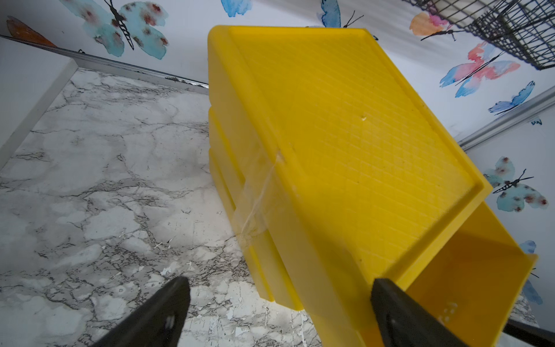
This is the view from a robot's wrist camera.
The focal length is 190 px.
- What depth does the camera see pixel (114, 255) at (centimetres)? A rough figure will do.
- 25 centimetres from the camera.
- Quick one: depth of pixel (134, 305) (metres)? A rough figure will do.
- I'd say 0.23 metres.
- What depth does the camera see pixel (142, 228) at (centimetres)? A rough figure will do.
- It's roughly 27 centimetres from the lens.
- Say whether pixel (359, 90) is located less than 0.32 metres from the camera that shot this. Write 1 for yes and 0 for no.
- 1
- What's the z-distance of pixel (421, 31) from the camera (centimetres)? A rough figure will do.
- The camera is 36 centimetres from pixel (421, 31).
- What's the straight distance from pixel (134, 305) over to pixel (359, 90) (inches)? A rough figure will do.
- roughly 13 inches
